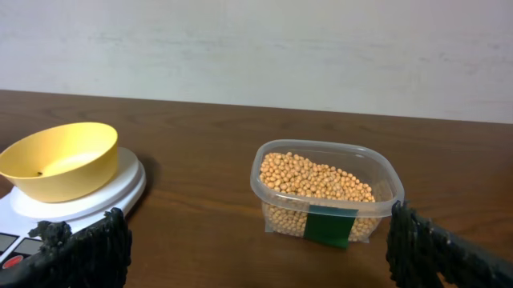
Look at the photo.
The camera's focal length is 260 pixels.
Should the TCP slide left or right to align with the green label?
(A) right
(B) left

A

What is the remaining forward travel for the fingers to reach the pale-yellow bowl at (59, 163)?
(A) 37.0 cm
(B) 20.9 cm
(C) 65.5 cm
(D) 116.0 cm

B

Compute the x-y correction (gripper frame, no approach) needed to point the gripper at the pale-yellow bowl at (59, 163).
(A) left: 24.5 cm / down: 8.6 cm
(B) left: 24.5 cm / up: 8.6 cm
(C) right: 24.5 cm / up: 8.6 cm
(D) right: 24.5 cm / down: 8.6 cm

A

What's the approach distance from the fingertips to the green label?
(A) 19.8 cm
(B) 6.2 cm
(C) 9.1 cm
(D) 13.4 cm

D

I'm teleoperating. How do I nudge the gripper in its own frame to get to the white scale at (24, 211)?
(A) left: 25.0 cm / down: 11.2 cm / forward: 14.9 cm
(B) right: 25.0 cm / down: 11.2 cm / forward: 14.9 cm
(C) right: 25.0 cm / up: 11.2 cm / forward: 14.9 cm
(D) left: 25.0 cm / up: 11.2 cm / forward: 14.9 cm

A

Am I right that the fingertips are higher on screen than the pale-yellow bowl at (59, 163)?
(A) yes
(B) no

B

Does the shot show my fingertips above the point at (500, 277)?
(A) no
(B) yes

B

